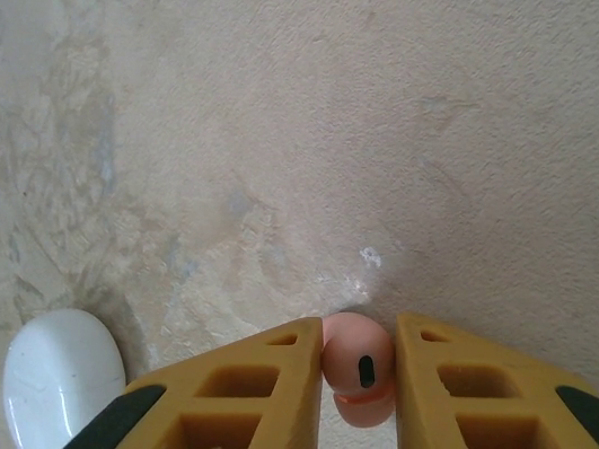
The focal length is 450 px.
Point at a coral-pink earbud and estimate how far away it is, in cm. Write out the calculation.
Position in the image: (358, 352)
Edges: (358, 314), (358, 427)
Size in pixels = 427 - 314 = 113 px
Physical size ≈ 2.3 cm
Distance = focal length × physical size / size in pixels = 450 × 2.3 / 113 = 9.2 cm
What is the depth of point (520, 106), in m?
0.08
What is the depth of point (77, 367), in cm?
13.3
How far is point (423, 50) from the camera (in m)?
0.10
